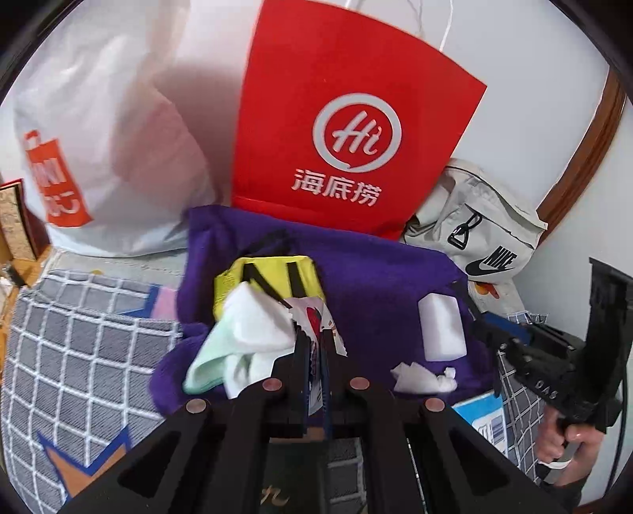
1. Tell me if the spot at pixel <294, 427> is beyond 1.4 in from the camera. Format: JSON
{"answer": true}
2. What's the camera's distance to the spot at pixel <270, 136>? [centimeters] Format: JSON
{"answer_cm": 19.9}
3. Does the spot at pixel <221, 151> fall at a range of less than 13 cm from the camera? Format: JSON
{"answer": false}
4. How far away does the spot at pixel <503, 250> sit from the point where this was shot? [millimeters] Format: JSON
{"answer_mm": 317}
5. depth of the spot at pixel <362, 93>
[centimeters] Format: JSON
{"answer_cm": 16.6}
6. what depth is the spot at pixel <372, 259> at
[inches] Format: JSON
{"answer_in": 12.2}
